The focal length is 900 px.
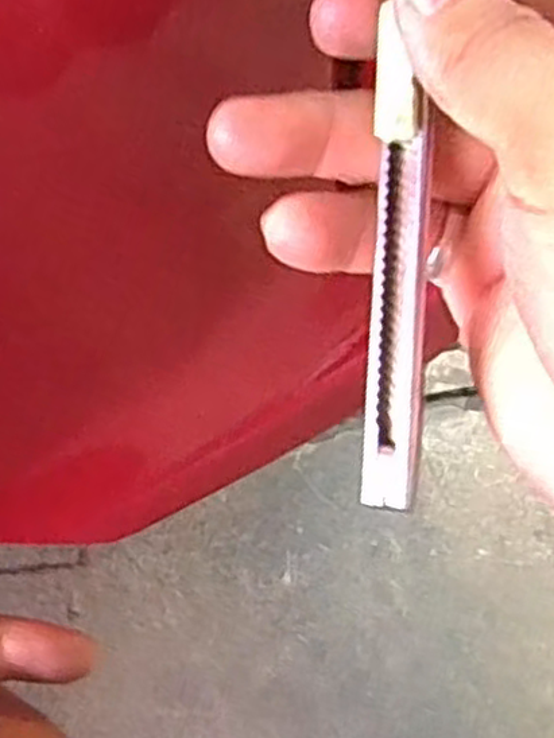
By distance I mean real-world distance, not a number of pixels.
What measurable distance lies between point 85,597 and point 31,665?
542mm

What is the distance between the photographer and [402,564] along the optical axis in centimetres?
76.5

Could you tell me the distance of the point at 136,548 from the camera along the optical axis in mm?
788

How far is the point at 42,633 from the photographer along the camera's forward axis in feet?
0.78

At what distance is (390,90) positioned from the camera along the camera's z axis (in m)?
0.19

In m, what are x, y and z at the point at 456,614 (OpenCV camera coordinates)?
(0.142, 0.200, 0.729)

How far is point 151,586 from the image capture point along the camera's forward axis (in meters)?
0.76

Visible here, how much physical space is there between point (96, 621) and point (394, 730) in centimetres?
25.7

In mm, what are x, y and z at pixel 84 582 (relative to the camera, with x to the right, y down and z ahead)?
(-170, 189, 767)

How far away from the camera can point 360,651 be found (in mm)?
707

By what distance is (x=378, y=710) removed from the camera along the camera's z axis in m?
0.68

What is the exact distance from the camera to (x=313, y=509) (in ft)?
2.67

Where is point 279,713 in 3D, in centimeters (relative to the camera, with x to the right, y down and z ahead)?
(0.1, 26.7, 68.0)

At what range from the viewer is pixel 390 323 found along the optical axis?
199mm
